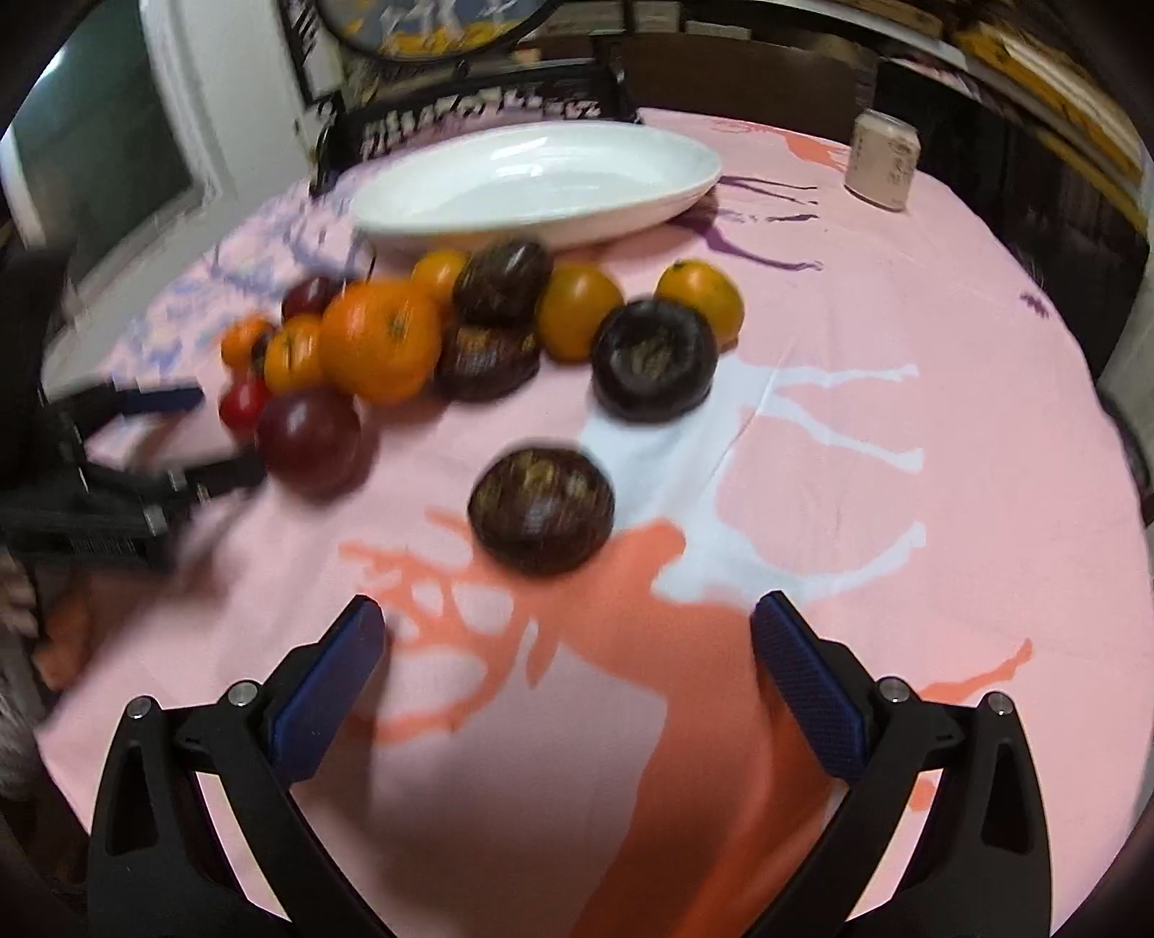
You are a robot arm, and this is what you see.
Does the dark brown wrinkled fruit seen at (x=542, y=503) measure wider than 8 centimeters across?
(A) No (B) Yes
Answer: (A) No
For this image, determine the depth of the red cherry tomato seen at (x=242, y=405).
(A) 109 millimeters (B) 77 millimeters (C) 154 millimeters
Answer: (C) 154 millimeters
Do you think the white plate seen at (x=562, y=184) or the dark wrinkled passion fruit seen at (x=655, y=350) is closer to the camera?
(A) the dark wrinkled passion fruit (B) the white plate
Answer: (A) the dark wrinkled passion fruit
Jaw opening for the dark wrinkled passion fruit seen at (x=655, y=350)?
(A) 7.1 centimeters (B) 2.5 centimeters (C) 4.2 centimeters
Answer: (C) 4.2 centimeters
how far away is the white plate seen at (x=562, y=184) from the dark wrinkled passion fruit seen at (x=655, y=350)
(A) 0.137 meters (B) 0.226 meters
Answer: (B) 0.226 meters
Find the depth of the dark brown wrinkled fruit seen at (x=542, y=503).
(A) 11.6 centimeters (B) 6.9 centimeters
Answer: (A) 11.6 centimeters
